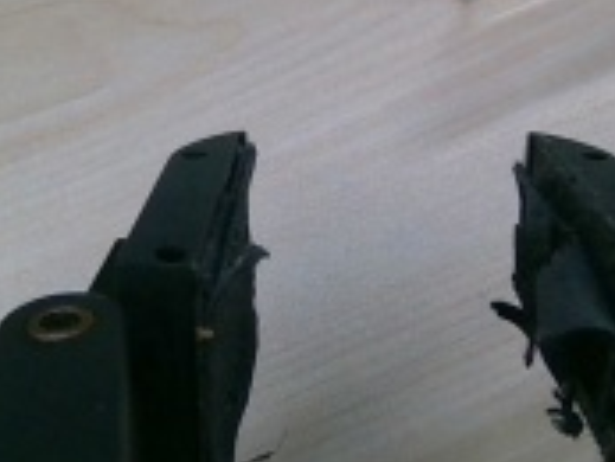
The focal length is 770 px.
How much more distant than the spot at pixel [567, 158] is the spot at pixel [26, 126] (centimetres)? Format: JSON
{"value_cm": 7.4}
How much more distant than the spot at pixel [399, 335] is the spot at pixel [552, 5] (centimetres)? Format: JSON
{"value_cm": 3.1}
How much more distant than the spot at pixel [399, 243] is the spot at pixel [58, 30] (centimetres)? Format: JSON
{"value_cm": 2.5}
